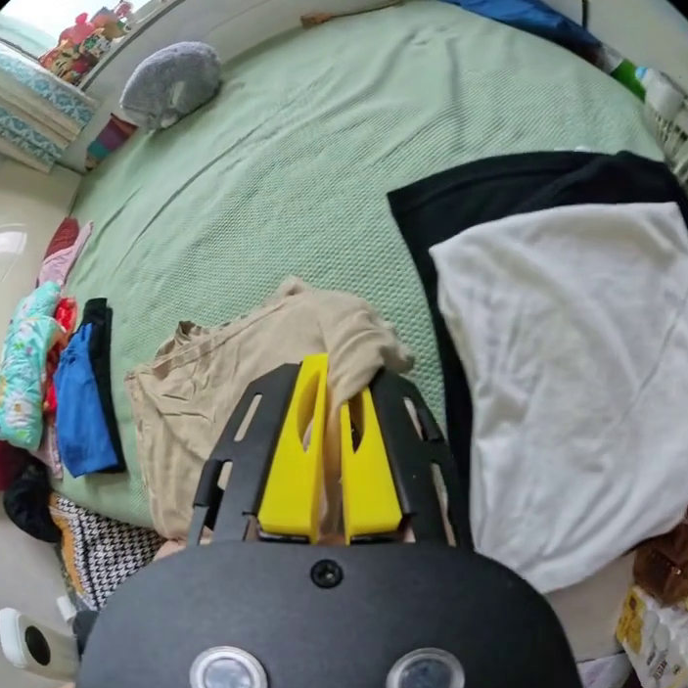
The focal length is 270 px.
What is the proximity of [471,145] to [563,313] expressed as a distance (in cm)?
29.4

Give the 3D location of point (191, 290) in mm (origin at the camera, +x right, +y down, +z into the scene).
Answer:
(-248, -91, 400)

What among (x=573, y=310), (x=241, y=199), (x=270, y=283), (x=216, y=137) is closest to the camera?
(x=573, y=310)

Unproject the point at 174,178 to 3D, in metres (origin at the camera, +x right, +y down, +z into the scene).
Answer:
(-0.411, -0.416, 0.529)

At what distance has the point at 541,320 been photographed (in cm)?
14.5

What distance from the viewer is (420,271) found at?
222 mm

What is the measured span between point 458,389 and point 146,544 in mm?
1094

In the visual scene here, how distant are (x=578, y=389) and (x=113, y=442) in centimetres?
67.5

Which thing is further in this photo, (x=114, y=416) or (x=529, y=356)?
(x=114, y=416)

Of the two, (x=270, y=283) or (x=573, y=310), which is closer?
(x=573, y=310)

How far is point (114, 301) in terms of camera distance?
0.488 metres

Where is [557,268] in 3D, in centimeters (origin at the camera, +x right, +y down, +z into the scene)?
(13.2, -4.9, 13.6)

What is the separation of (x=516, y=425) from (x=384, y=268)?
0.669 feet

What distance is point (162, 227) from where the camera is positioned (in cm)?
47.8

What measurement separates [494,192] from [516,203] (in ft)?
0.060

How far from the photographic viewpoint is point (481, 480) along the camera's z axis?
15.3cm

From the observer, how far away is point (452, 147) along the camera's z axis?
11.64 inches

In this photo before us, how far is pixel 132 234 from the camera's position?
0.532 m

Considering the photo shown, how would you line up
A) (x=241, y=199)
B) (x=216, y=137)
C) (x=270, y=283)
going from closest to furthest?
(x=270, y=283) < (x=241, y=199) < (x=216, y=137)

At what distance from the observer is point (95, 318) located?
44.4cm

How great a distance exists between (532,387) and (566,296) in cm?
6.1

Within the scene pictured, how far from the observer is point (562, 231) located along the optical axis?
0.439 feet

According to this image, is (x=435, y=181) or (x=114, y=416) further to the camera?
(x=114, y=416)
